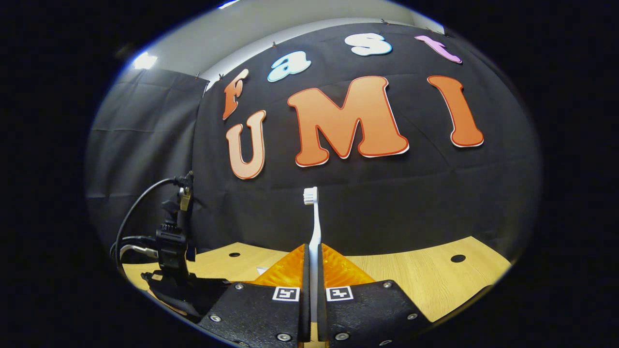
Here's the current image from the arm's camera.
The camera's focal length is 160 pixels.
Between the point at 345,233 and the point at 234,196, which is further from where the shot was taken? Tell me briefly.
The point at 234,196 is further.
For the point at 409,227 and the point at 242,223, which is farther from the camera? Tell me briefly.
I think the point at 242,223.
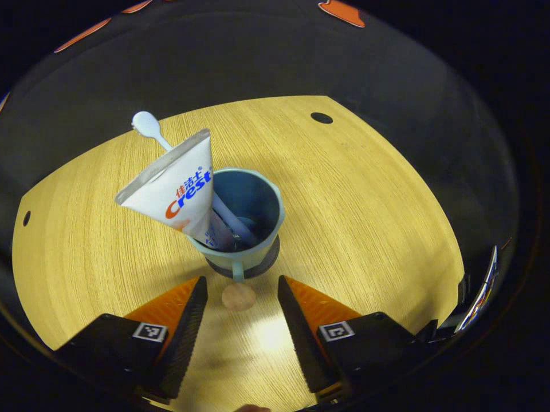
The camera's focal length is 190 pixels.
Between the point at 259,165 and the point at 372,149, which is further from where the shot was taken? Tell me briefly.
The point at 372,149 is further.
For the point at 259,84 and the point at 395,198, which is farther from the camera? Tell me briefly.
I think the point at 259,84.
